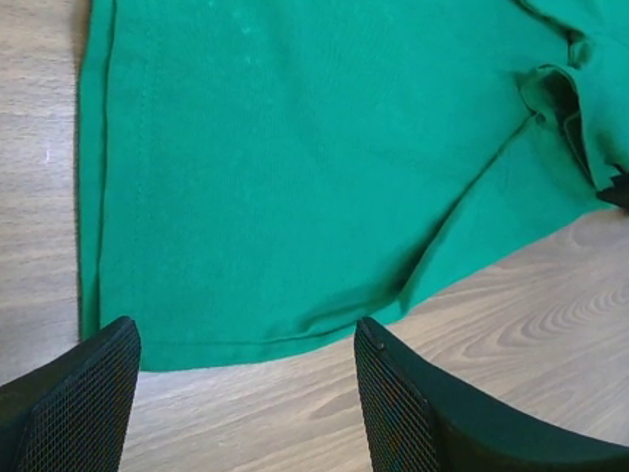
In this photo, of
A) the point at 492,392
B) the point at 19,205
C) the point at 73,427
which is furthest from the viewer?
the point at 492,392

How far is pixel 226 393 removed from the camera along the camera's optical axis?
260 millimetres

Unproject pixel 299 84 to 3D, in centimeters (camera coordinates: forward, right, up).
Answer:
(28.0, -0.8, 7.3)

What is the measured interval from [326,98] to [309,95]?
0.48 inches

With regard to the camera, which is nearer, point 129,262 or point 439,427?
point 439,427

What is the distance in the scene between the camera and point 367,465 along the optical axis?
334 millimetres

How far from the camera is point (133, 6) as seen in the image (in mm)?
216

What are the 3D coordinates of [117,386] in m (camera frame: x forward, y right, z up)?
(0.126, -0.045, -0.034)

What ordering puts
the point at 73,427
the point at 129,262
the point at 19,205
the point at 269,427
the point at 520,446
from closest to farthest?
the point at 520,446
the point at 73,427
the point at 19,205
the point at 129,262
the point at 269,427

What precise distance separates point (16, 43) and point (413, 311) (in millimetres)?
259

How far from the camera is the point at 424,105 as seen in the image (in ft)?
1.16

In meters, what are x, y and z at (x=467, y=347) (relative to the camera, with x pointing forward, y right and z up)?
(0.404, 0.105, -0.077)

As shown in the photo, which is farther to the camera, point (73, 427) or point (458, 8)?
point (458, 8)

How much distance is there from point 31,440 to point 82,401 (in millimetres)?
22

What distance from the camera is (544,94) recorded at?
0.45 m

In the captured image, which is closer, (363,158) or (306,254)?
(306,254)

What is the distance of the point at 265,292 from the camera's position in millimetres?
272

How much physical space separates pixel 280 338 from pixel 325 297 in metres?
0.04

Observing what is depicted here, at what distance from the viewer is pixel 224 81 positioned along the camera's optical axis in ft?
0.82

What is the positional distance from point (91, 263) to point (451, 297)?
24.8 centimetres

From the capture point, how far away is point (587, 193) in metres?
0.52

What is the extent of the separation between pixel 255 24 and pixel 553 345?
0.38 m

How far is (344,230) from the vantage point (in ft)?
1.01
